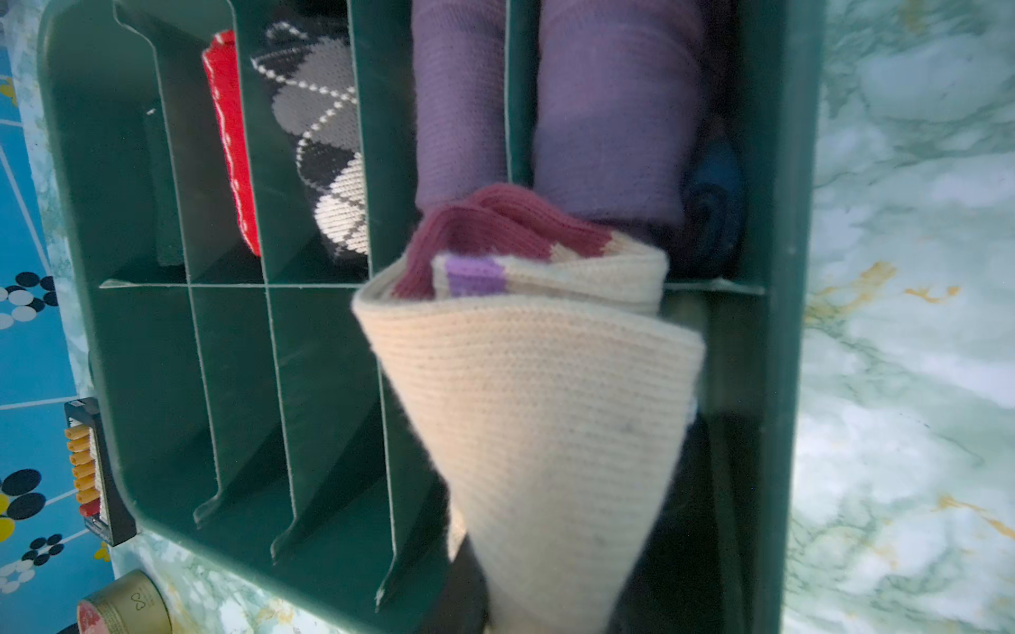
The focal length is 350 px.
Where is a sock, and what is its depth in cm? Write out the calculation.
Pixel: (621, 100)
Endpoints: (538, 109), (701, 118)
Size in the image = √((701 - 538)² + (118 - 109)²) = 163 px
True size ≈ 4.2 cm
Depth = focal length × true size / size in the image = 350 × 4.2 / 163 = 9.0 cm
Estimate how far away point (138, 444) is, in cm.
19.6
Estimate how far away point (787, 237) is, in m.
0.07
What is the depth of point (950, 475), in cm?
12.6
